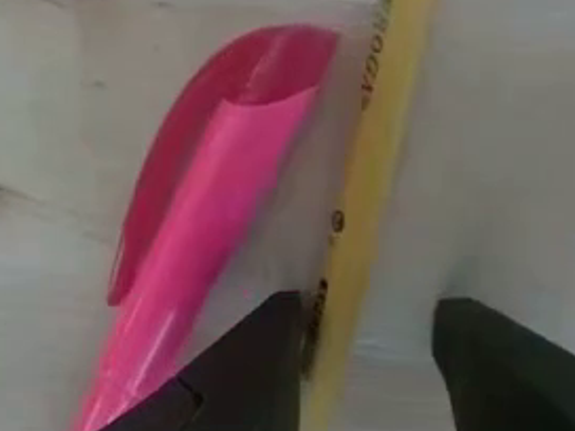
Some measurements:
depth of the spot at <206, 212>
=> ~10 cm.
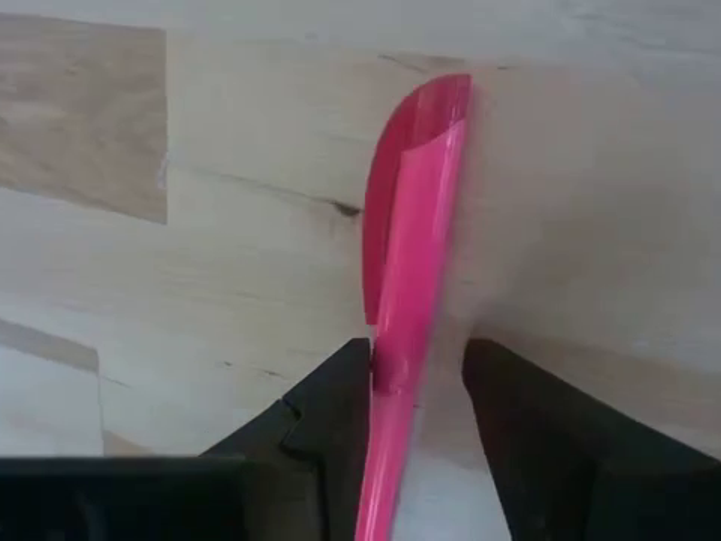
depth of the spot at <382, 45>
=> ~9 cm.
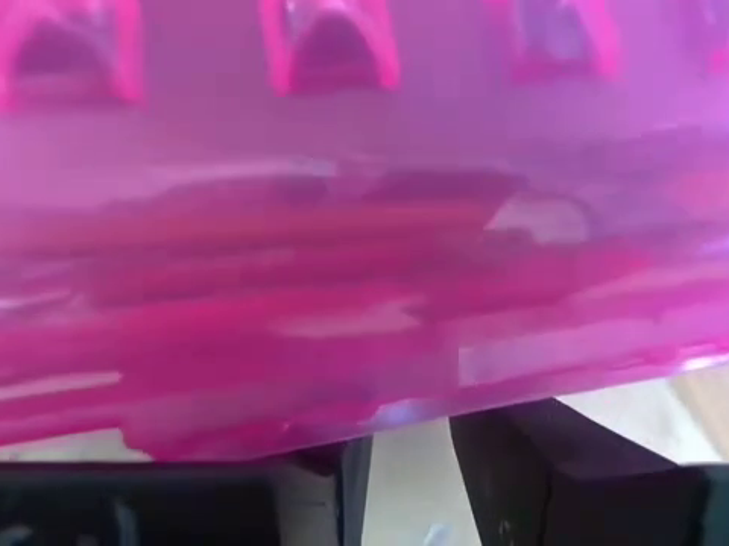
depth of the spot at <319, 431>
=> ~7 cm.
